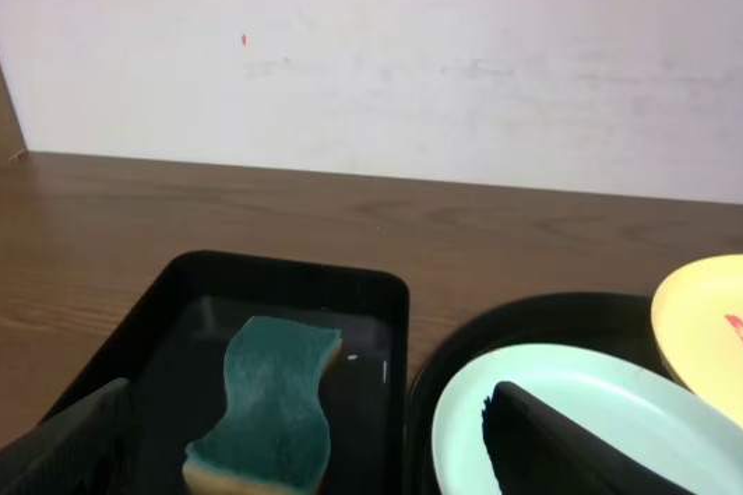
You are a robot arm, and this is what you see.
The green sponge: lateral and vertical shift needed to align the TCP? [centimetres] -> 3 left / 13 down
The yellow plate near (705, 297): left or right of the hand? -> right
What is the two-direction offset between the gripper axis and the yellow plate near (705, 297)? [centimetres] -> 30 right / 11 down
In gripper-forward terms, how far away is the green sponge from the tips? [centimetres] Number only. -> 9
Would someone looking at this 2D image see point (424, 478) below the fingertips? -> yes
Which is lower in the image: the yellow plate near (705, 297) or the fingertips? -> the fingertips
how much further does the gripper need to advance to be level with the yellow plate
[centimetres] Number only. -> 22
